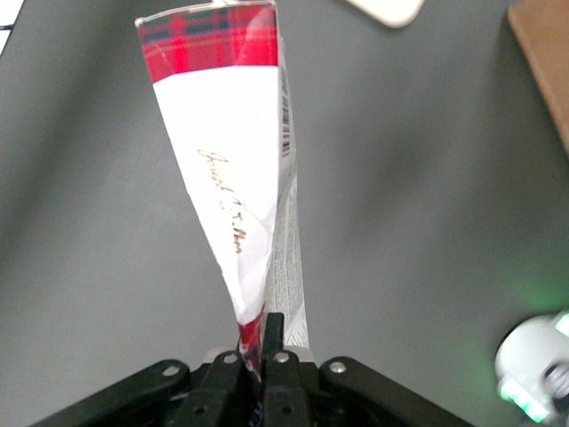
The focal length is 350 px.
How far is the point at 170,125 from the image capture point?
110mm

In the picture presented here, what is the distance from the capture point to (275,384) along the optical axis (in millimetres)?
98

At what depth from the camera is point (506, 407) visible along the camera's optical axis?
26.15 inches

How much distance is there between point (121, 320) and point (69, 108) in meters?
0.352

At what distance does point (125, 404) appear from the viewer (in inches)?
3.66

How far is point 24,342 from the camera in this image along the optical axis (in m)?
0.591

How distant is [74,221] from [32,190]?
7.5cm

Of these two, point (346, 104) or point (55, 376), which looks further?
point (55, 376)

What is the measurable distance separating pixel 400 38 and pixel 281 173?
0.494 meters

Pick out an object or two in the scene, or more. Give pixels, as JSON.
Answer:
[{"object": "tray", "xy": [386, 8]}]

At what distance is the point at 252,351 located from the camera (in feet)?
0.397

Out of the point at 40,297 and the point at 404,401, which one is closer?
the point at 404,401

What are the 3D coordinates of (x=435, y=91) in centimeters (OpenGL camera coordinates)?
(22.7, 19.4, -52.5)

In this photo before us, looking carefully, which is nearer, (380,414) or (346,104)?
(380,414)

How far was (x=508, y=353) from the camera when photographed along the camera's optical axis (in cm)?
60.8

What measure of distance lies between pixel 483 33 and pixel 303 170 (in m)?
0.333

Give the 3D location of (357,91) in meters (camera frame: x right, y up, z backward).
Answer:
(0.107, 0.192, -0.522)

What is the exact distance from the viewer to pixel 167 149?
52.9cm
